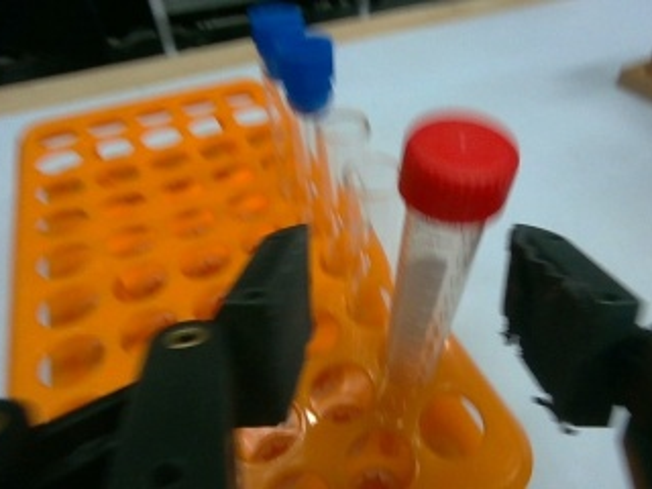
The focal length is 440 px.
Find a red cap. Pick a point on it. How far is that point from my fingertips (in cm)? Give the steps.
Where the fingertips would meet: pixel (406, 274), depth ≈ 11.4 cm
Red cap: pixel (459, 159), depth ≈ 7.6 cm
Ahead = object depth - fingertip depth = 7.6 - 11.4 = -3.8 cm
Right of the fingertips ≈ 0.6 cm
Down from the fingertips ≈ -2.2 cm
Total distance = sqrt(ahead^2 + right^2 + down^2) = sqrt((-3.8)^2 + 0.6^2 + (-2.2)^2) = 4.4 cm
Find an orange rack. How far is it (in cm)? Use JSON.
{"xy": [151, 198], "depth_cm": 18.4}
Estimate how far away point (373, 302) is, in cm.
15.0
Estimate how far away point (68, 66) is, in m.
1.512
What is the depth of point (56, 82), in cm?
38.9
